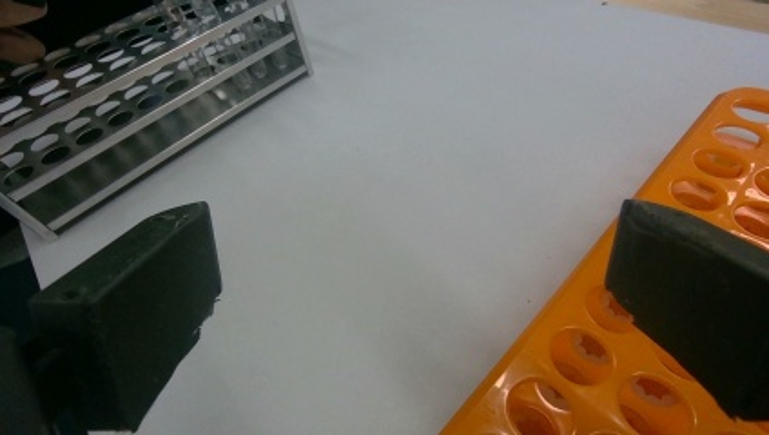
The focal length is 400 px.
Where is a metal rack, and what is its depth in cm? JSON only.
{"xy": [89, 133], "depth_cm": 27.3}
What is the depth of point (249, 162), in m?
0.293
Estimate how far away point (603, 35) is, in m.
0.332
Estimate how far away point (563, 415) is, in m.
0.116
